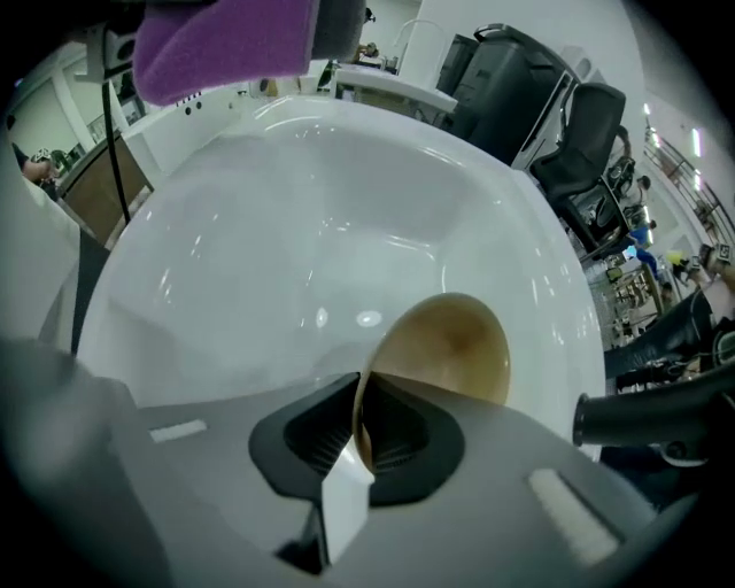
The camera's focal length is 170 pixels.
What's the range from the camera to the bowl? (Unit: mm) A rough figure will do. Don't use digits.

one hundred twenty-four millimetres

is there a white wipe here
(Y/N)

N

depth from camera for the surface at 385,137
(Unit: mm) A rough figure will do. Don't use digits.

one hundred seventy-three millimetres

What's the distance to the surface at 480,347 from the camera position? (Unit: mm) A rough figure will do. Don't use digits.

one hundred twenty-one millimetres

